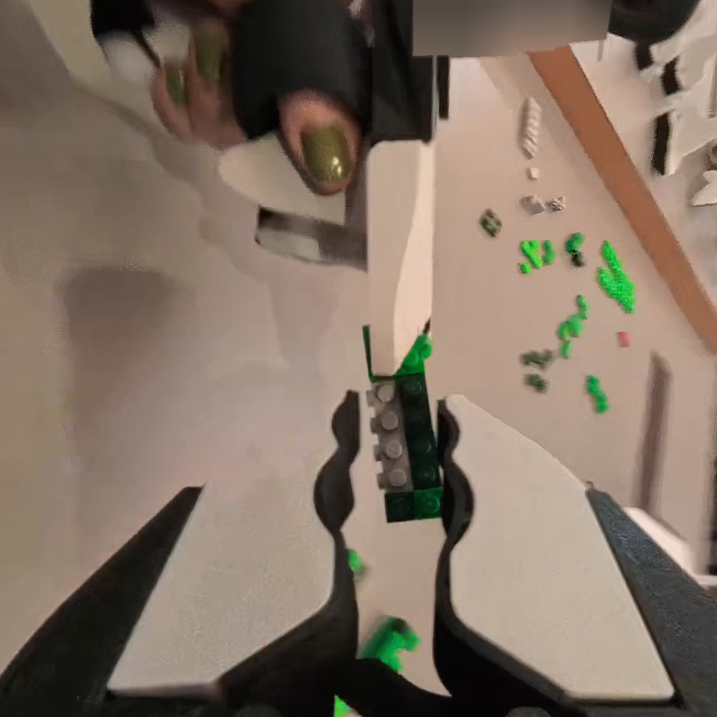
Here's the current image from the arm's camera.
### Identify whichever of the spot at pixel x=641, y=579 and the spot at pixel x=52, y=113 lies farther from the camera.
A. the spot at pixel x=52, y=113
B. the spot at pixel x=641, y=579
A

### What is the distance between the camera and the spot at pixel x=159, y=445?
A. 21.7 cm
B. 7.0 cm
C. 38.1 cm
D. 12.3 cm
A

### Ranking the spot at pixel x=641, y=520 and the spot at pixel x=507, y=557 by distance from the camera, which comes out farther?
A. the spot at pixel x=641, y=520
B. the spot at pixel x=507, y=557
A

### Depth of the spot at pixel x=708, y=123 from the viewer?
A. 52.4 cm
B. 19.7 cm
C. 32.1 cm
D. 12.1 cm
A

